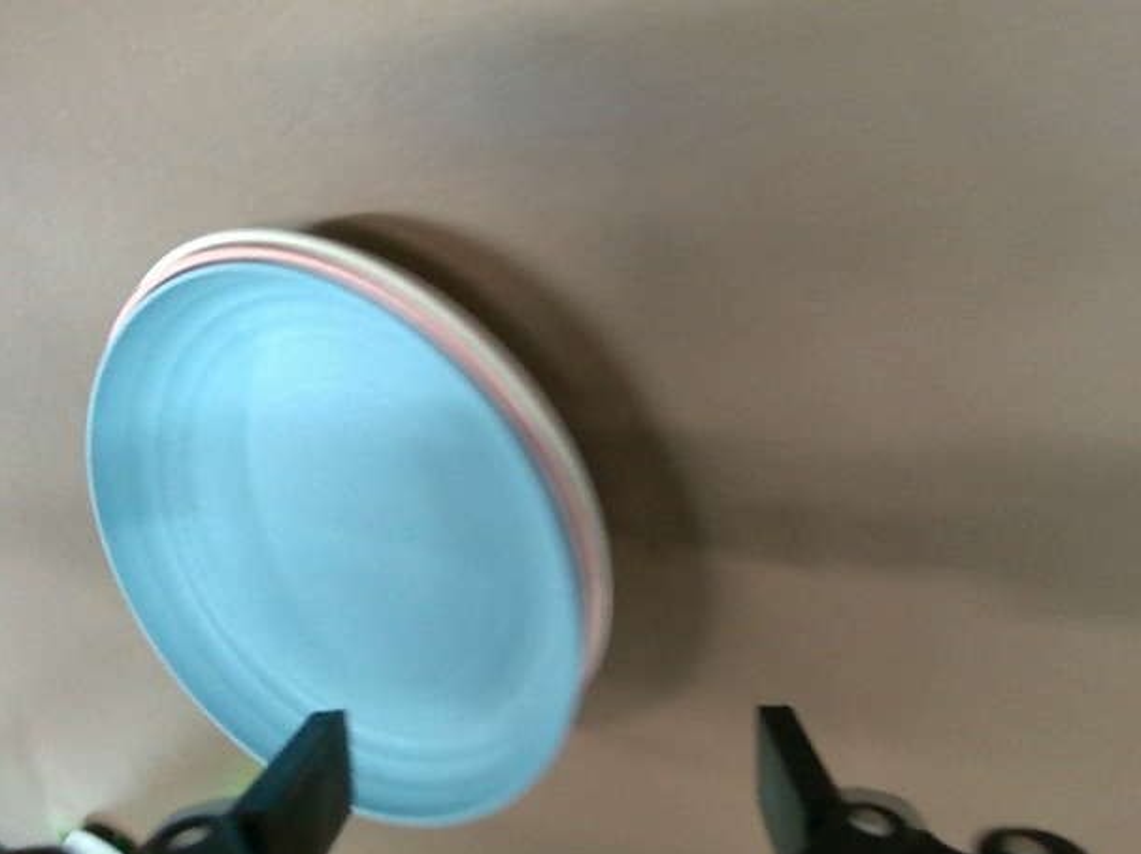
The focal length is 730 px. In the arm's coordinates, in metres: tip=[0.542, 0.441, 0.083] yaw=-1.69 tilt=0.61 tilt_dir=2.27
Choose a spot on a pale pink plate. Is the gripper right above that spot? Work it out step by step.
Pale pink plate: pixel (562, 481)
Where the gripper would land: (679, 523)
Offset right in the picture: about -0.027 m
Offset up in the picture: about 0.022 m
Picture right, in the arm's axes = (cos(yaw), sin(yaw)) = (cos(-1.69), sin(-1.69)) = (-0.119, -0.993)
Picture up, in the arm's axes = (-sin(yaw), cos(yaw)) = (0.993, -0.119)
Move = offset right * picture right + offset up * picture up = -0.027 * (-0.119, -0.993) + 0.022 * (0.993, -0.119) = (0.025, 0.024) m
Target = tip + move = (0.542, 0.441) + (0.025, 0.024) = (0.567, 0.465) m
Distance to move = sqrt(0.025^2 + 0.024^2) = 0.035 m
Lined up (within 0.02 m)? 0.035 >= 0.02, so no
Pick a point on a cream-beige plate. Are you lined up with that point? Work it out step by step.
Cream-beige plate: pixel (261, 242)
Where the gripper would land: (679, 523)
Offset right in the picture: about -0.123 m
Offset up in the picture: about 0.081 m
Picture right, in the arm's axes = (cos(yaw), sin(yaw)) = (cos(-1.69), sin(-1.69)) = (-0.119, -0.993)
Picture up, in the arm's axes = (-sin(yaw), cos(yaw)) = (0.993, -0.119)
Move = offset right * picture right + offset up * picture up = -0.123 * (-0.119, -0.993) + 0.081 * (0.993, -0.119) = (0.095, 0.113) m
Target = tip + move = (0.542, 0.441) + (0.095, 0.113) = (0.637, 0.554) m
Distance to move = sqrt(0.095^2 + 0.113^2) = 0.148 m
Lined up (within 0.02 m)? 0.148 >= 0.02, so no
